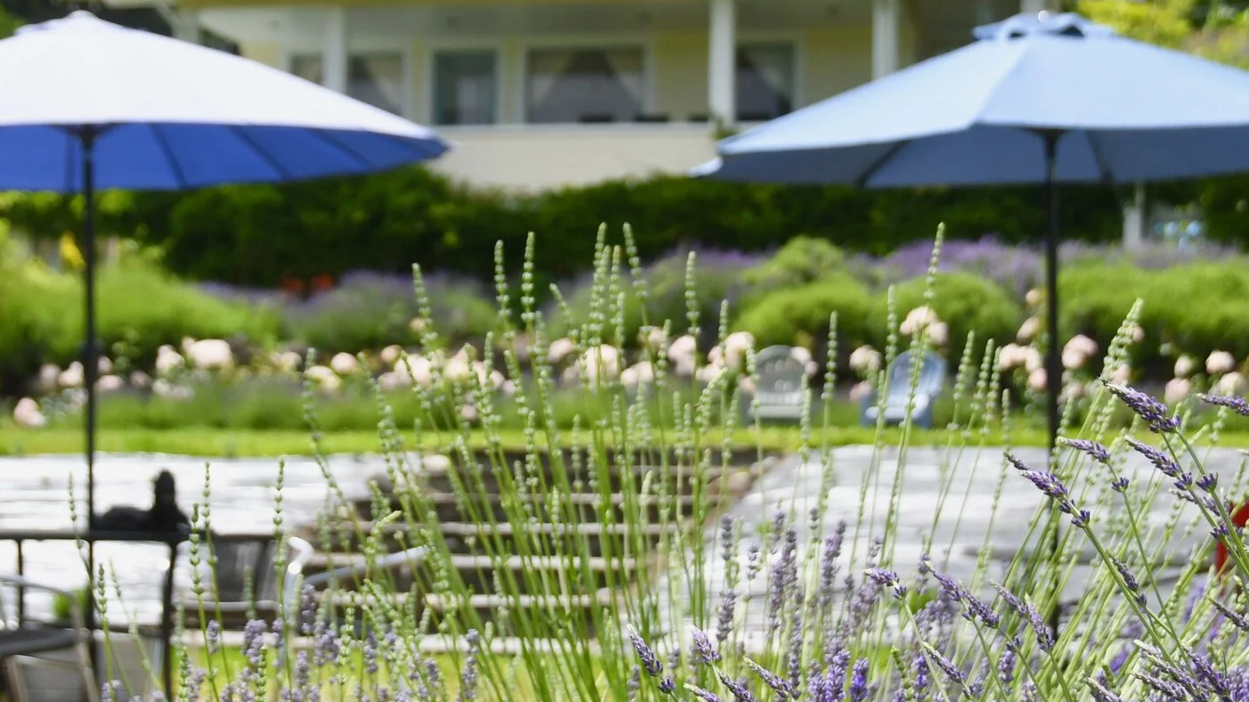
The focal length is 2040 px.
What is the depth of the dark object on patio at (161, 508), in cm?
673.4
